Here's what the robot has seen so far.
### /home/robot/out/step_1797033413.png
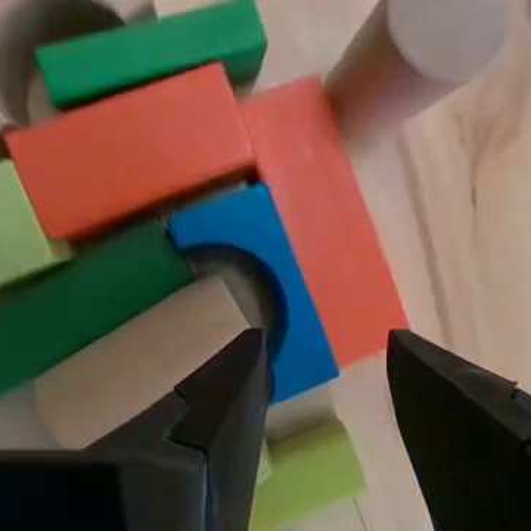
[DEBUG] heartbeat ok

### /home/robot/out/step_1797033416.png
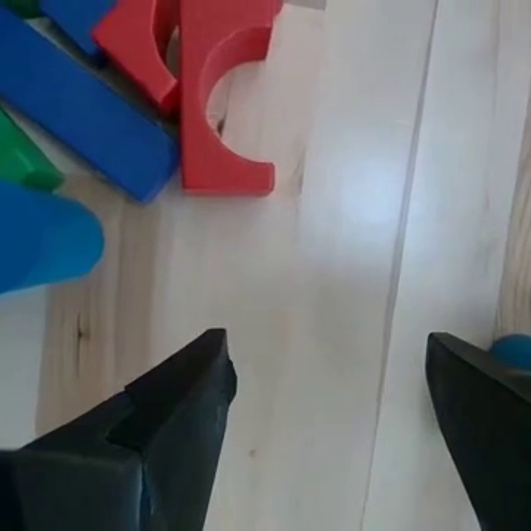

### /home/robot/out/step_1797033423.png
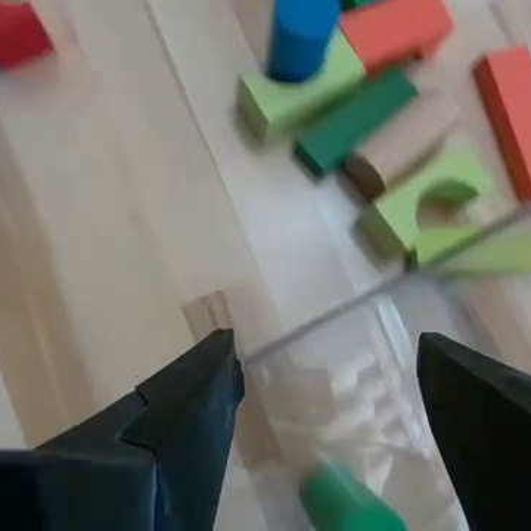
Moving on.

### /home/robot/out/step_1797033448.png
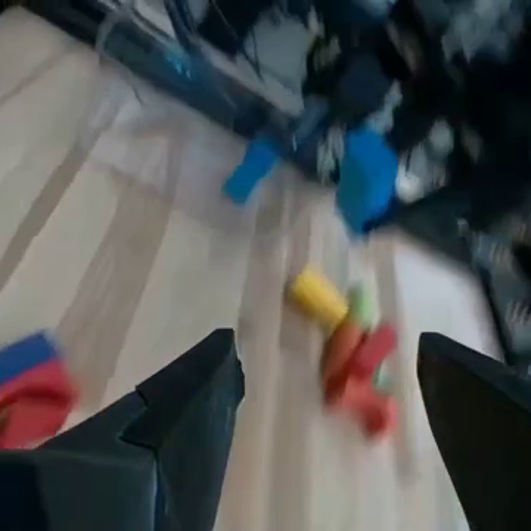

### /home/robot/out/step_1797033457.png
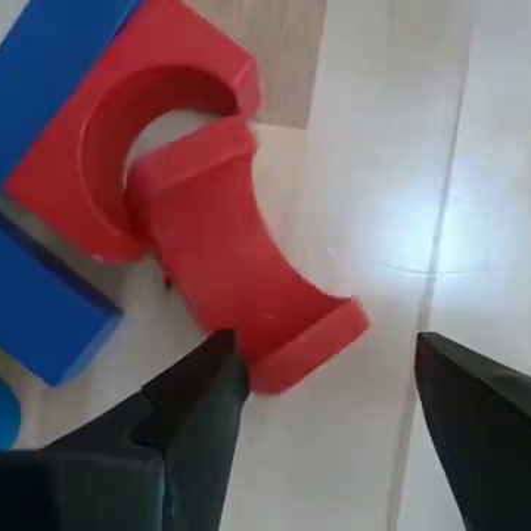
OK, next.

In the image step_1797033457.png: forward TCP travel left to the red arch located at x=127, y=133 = 4 cm.
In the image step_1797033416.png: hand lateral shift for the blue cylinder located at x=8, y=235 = 8 cm to the left.
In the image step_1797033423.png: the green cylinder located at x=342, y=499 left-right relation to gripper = Right.
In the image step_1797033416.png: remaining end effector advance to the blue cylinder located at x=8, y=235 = 2 cm.
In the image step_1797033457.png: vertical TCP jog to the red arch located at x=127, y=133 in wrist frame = 4 cm up.
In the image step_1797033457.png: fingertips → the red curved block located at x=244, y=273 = 3 cm.
